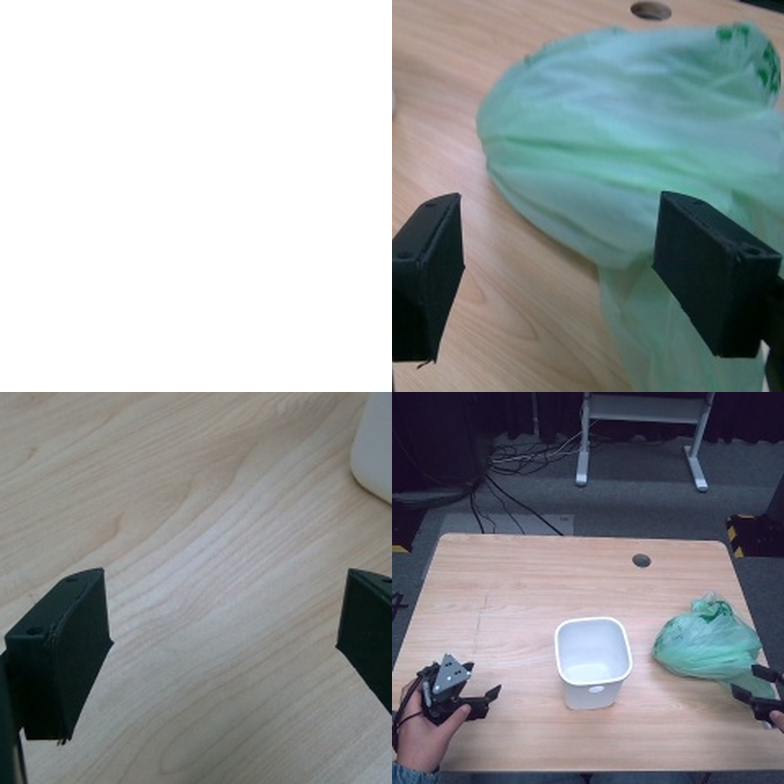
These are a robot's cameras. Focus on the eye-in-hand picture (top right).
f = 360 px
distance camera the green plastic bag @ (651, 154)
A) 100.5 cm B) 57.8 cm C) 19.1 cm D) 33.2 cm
C
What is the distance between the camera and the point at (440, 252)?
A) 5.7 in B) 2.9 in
B
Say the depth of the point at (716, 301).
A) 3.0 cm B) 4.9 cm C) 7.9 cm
C
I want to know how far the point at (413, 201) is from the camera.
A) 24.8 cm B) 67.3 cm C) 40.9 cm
A
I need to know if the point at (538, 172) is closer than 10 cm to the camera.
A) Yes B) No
B
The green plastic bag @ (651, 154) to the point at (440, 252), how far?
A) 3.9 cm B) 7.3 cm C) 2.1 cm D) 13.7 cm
D
